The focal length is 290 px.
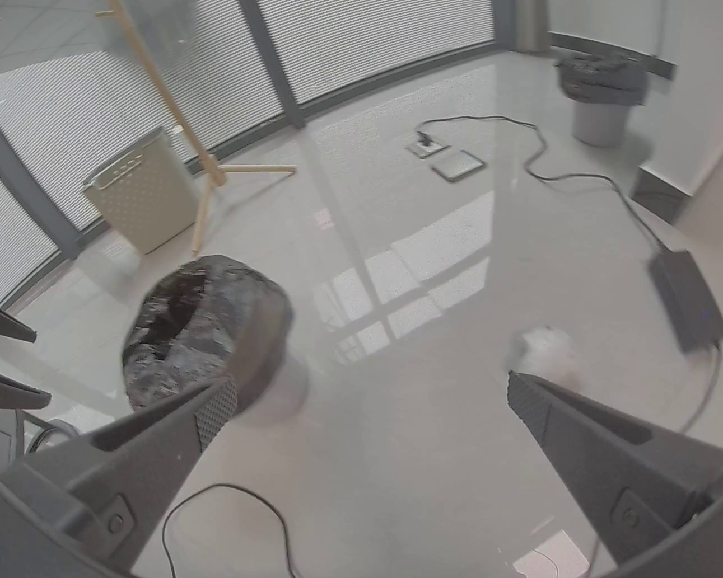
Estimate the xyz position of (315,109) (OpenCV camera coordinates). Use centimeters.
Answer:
(-24.5, -91.4, 130.7)

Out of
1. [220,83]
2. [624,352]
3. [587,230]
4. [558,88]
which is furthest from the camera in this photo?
[220,83]

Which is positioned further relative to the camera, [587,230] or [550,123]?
[550,123]

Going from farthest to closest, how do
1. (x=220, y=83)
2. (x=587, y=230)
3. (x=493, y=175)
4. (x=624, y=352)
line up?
(x=220, y=83), (x=493, y=175), (x=587, y=230), (x=624, y=352)

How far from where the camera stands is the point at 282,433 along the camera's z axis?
501 millimetres

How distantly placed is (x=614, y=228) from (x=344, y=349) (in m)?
0.657

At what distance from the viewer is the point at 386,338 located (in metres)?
0.555

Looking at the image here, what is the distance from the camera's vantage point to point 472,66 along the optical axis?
1278mm

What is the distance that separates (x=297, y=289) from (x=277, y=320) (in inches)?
12.17

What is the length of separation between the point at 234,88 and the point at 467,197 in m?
1.258

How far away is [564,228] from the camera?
22.30 inches

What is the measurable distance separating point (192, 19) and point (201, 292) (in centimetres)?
135.3

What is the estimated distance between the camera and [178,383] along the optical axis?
321 mm

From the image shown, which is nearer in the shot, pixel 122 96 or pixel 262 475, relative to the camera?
pixel 262 475

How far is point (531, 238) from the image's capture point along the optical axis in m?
0.579

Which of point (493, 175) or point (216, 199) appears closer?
point (493, 175)

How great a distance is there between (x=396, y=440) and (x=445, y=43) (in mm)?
1954

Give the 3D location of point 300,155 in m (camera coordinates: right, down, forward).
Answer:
(-0.256, -0.540, 1.095)

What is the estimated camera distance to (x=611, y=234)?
1.694 feet

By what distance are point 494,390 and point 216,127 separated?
5.239 ft

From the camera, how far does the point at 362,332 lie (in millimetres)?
575

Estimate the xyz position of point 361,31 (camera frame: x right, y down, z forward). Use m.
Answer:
(-0.007, -1.310, 1.127)

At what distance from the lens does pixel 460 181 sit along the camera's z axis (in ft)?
2.444
